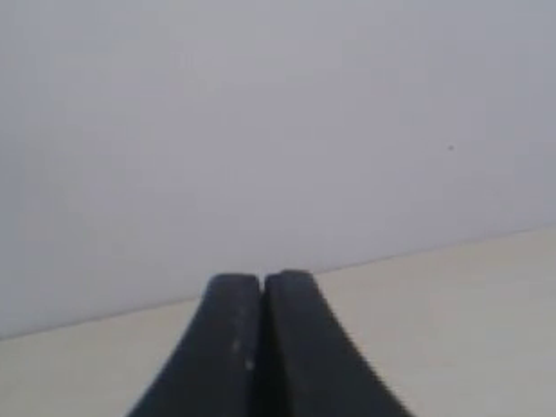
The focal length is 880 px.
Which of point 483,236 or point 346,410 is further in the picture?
point 483,236

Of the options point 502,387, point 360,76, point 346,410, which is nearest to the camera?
point 346,410

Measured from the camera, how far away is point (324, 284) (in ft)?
2.286

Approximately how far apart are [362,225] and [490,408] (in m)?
0.203

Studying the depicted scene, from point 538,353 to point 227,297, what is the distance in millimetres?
488

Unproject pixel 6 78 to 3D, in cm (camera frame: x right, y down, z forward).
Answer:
(-19.5, -9.3, 62.6)

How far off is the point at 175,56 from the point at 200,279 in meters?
0.185

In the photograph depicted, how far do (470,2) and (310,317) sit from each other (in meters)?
0.548

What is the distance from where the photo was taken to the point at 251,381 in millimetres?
93

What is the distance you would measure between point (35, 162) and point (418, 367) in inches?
12.20

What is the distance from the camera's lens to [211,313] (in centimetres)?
10.5

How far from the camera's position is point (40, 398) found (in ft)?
2.110

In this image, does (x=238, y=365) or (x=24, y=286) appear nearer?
(x=238, y=365)

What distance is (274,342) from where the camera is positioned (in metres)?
0.100

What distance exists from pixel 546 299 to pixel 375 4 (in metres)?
0.230

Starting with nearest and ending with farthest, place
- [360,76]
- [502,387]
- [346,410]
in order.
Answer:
[346,410], [502,387], [360,76]

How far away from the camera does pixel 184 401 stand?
0.087m

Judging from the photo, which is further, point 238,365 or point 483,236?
point 483,236

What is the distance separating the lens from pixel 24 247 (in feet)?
2.261

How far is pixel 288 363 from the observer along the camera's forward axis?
94mm

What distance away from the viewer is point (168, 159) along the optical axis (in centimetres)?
66.4

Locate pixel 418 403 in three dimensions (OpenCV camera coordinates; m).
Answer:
(0.082, 0.113, 0.544)

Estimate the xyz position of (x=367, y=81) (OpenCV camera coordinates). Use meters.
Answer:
(0.065, -0.092, 0.639)
